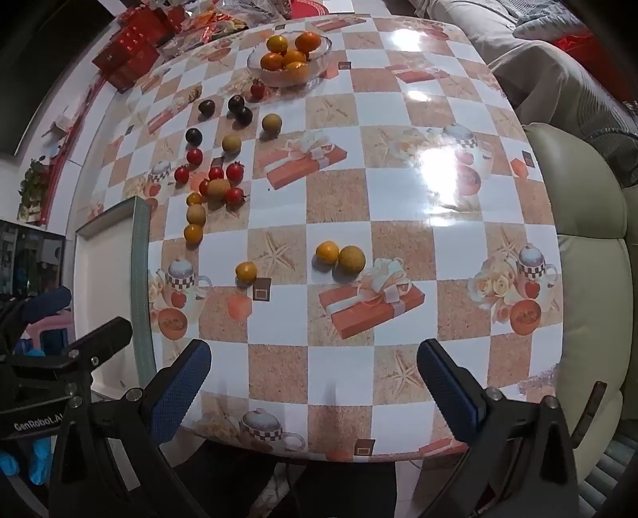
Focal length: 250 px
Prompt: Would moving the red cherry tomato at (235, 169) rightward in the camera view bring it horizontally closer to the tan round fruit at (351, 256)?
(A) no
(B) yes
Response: (B)

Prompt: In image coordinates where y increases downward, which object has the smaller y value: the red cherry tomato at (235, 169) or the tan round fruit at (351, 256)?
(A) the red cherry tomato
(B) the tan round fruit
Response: (A)

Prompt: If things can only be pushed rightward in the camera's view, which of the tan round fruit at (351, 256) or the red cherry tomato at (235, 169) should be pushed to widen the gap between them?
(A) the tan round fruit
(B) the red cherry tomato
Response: (A)

